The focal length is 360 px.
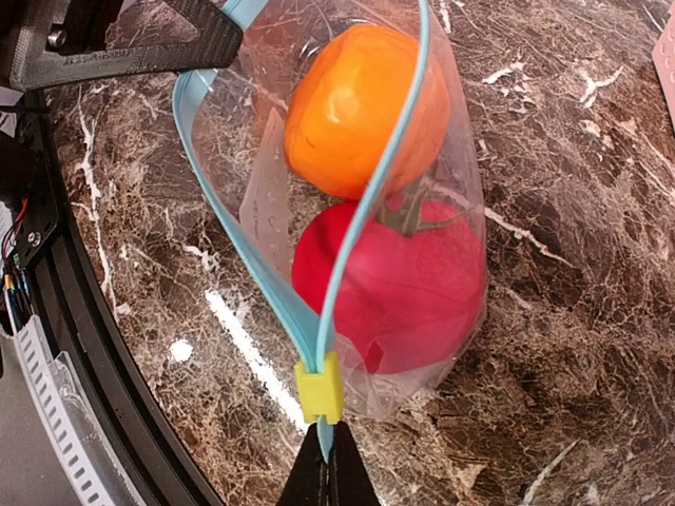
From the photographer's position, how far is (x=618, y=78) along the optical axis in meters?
0.186

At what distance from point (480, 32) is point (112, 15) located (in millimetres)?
241

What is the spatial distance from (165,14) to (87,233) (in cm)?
25.7

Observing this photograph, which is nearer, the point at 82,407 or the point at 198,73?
the point at 198,73

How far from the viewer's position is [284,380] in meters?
0.188

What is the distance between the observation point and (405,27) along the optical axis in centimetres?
23.1

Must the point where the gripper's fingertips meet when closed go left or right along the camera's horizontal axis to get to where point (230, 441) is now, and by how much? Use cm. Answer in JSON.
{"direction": "left", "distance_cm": 5.6}

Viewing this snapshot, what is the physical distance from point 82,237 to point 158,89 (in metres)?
0.144

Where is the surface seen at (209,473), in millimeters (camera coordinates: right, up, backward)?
(-71, -132, -181)

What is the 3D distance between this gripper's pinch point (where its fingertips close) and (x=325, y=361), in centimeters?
3.4

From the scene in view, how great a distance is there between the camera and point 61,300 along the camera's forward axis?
240mm

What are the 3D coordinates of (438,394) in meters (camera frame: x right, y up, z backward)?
(0.056, -0.072, -0.169)

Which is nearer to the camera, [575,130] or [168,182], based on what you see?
[575,130]

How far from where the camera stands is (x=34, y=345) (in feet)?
0.762

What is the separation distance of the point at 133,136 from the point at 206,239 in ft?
0.433

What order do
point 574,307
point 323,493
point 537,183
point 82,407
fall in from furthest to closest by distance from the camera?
1. point 82,407
2. point 537,183
3. point 574,307
4. point 323,493

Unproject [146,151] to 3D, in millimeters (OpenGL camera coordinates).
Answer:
(-144, 81, -254)

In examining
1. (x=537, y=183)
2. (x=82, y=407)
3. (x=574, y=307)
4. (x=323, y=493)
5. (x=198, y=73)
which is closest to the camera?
(x=323, y=493)

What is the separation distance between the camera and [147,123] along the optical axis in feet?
0.863

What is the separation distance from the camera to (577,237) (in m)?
0.171

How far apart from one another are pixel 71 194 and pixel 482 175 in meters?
0.329

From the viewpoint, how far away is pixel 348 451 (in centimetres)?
7.6

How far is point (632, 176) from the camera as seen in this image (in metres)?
0.170

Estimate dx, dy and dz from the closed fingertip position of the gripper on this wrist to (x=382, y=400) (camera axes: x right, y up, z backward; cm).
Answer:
(2.7, -2.2, -7.7)

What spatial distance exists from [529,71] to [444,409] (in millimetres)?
225

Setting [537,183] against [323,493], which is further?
[537,183]

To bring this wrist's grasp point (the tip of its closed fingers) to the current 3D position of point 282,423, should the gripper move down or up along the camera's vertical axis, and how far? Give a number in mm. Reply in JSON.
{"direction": "down", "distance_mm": 40}
